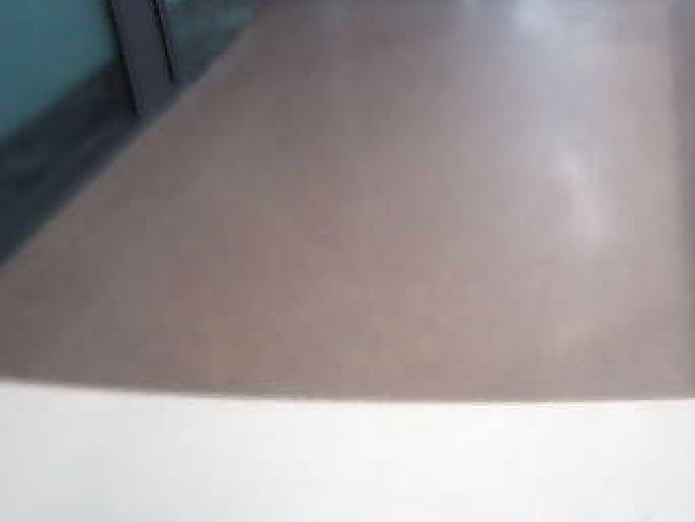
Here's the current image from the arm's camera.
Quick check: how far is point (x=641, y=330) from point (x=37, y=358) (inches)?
43.2
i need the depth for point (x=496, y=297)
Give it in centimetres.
173.8
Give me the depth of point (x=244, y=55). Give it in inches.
121.9
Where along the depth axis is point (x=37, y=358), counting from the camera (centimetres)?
172.8
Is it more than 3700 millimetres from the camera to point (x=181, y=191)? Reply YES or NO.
NO
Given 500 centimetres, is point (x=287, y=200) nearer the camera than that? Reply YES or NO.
YES
